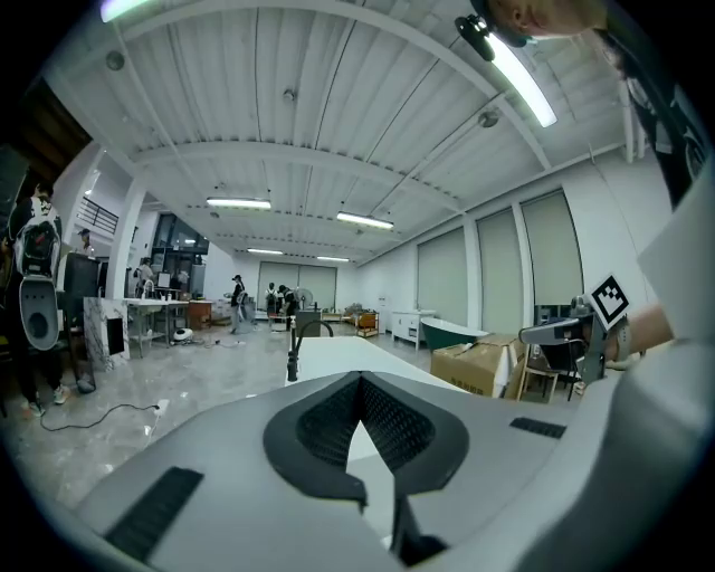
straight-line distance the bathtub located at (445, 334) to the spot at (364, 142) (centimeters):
295.8
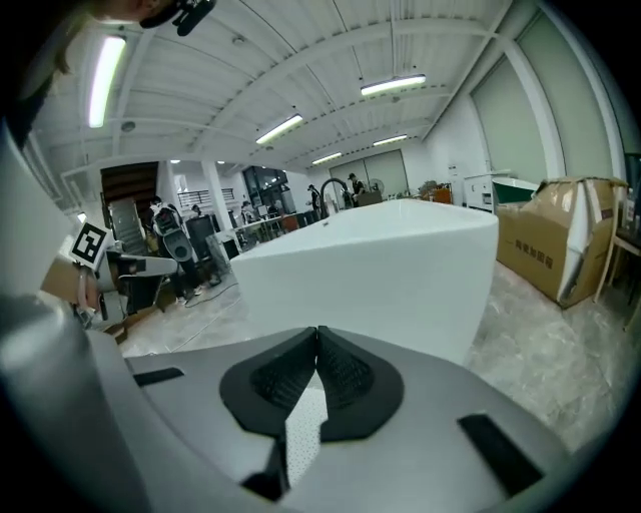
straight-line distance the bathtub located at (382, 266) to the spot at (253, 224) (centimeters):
364.9
